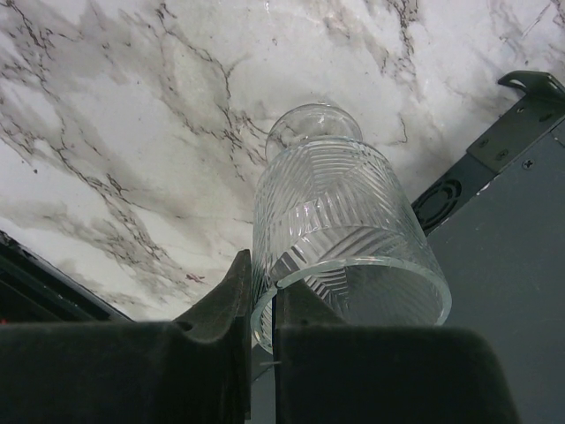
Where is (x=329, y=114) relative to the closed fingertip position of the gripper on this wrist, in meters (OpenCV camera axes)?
(0.032, -0.078, 0.052)

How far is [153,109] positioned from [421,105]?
0.16 m

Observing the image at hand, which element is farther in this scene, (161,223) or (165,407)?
(161,223)

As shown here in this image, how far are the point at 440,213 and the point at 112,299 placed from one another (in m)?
0.26

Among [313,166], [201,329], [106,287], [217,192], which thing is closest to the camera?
[201,329]

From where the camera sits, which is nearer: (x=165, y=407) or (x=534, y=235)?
(x=165, y=407)

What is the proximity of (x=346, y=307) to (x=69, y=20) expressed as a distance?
0.721 ft

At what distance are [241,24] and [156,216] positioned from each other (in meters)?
0.14

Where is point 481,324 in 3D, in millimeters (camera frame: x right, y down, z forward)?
(114, 64, 198)

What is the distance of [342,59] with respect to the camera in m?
0.19

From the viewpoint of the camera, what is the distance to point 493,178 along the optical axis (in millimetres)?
163

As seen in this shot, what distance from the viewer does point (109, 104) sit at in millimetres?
215

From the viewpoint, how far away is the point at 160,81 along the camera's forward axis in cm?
20.6

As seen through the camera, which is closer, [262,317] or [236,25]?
[262,317]

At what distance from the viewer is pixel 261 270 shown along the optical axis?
11.5 centimetres

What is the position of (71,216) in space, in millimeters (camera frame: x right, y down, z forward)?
(-159, 2, 255)

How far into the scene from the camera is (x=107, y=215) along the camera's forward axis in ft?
0.82

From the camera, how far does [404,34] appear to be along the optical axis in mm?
180

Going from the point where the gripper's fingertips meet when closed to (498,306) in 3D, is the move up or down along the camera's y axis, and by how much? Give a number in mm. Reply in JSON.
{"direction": "down", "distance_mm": 32}

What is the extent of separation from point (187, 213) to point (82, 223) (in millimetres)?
85

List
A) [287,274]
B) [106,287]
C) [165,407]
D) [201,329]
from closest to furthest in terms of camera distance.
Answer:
[165,407] → [201,329] → [287,274] → [106,287]

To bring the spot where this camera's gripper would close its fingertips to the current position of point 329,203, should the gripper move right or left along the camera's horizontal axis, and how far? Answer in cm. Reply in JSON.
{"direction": "right", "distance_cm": 2.1}

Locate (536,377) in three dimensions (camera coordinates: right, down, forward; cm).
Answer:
(15.4, 10.0, 21.0)

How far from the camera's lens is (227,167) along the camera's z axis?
0.22 meters

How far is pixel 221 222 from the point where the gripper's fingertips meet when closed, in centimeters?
10.1

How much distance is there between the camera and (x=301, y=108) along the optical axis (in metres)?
0.20

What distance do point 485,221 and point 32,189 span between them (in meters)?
0.30
